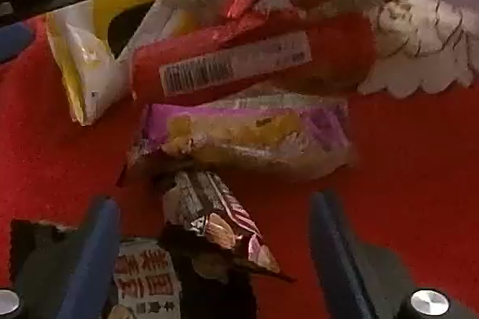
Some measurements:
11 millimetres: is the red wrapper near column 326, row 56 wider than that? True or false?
True
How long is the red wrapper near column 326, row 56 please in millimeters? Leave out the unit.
93
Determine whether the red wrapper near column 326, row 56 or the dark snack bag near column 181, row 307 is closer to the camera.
dark snack bag
